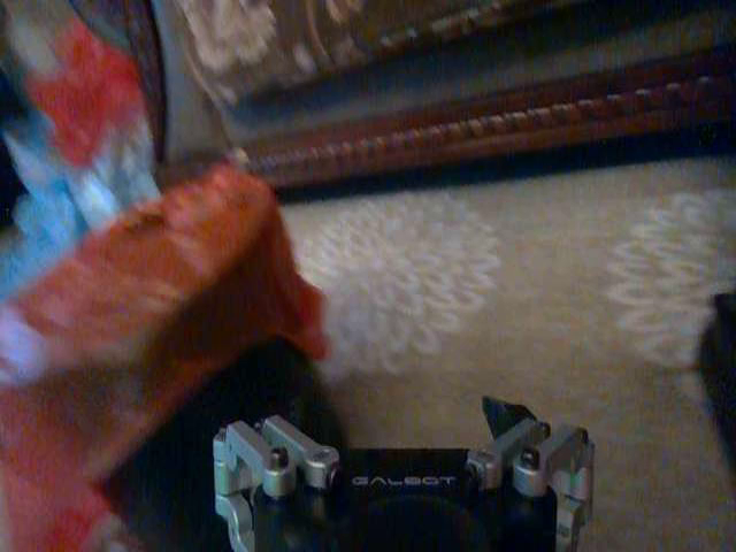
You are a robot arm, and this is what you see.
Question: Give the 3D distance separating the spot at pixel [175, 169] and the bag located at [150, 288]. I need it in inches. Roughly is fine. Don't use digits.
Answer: Thirty-three inches.

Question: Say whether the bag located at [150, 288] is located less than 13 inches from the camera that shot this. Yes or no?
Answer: Yes.

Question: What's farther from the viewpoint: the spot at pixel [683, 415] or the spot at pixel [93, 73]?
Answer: The spot at pixel [93, 73].

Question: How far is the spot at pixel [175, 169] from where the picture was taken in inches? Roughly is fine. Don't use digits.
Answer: Thirty-nine inches.

